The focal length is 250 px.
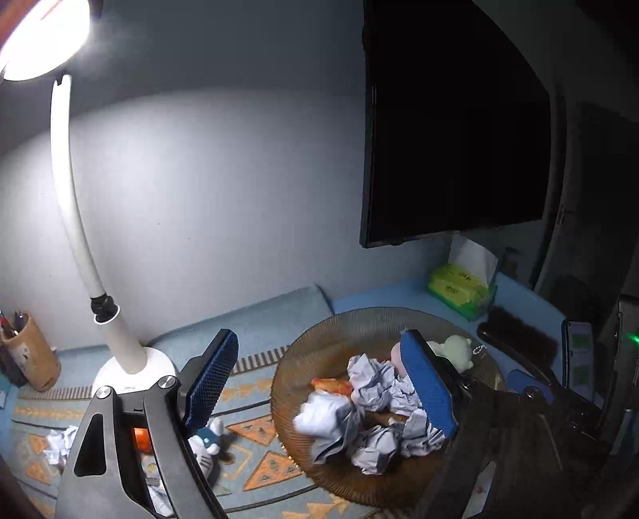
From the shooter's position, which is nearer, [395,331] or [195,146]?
[195,146]

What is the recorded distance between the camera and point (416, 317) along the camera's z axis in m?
0.32

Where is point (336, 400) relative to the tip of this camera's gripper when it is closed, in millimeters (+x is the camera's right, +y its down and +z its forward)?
(19, 92, 78)

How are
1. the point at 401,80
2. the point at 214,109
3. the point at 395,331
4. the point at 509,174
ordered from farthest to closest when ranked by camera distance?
the point at 509,174, the point at 395,331, the point at 214,109, the point at 401,80

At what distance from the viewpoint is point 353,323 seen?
32.7 cm

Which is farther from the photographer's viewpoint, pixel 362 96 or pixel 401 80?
pixel 362 96

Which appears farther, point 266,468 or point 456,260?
point 456,260

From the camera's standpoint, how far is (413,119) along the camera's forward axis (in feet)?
0.85

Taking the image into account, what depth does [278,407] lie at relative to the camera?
212 millimetres

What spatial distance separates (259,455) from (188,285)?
0.26 m

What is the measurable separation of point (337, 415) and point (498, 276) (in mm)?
464

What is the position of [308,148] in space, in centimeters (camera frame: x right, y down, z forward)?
(-1.3, -17.5, 33.5)

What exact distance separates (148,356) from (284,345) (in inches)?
8.81

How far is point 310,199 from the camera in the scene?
0.37m

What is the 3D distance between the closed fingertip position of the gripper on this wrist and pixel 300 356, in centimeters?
16.5

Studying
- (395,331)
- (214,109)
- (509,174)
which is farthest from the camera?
(509,174)

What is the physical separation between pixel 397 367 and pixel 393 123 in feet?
1.01

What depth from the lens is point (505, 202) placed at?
43.1cm

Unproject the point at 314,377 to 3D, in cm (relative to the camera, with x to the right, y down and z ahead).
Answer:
(-0.3, 13.8, 28.6)

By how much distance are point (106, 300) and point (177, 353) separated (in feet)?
0.50

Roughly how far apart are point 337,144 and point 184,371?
36.6cm

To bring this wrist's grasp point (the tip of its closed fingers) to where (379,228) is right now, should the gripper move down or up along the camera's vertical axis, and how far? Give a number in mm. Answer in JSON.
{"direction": "up", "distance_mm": 86}

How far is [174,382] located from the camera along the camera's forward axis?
0.222 ft

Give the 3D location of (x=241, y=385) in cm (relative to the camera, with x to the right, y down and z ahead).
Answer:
(-10.3, 16.4, 29.9)

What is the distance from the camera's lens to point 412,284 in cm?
54.2

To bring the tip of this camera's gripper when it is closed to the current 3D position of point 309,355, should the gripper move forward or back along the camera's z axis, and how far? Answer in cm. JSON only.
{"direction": "forward", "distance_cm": 15.9}

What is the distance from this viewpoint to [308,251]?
0.41m
